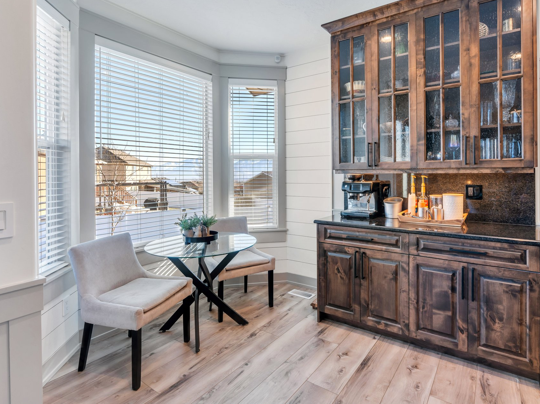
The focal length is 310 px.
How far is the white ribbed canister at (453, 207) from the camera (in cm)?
239.8
